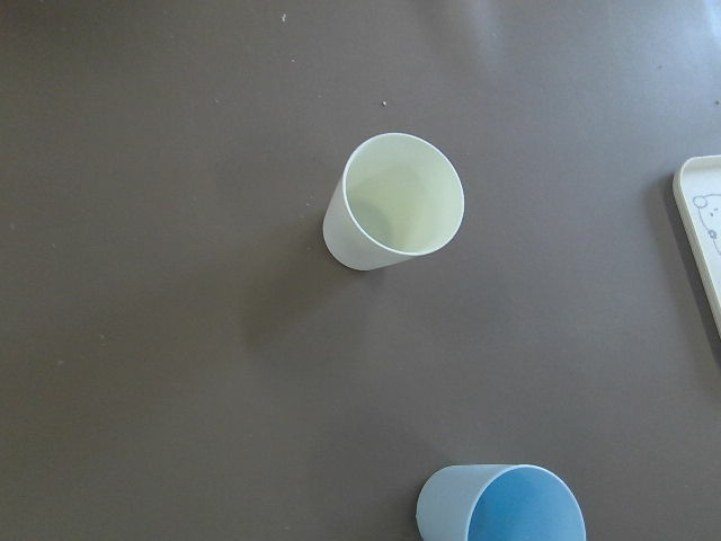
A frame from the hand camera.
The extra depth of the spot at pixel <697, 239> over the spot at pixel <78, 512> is 191 mm.
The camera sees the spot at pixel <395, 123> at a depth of 410 mm.
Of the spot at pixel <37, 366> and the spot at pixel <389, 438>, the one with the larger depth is the spot at pixel <389, 438>.
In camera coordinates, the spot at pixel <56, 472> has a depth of 285 mm.
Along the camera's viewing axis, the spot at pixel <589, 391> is 413 mm out.
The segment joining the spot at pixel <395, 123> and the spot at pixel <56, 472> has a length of 323 mm.
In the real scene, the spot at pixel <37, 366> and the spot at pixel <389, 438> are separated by 216 mm, point to point.
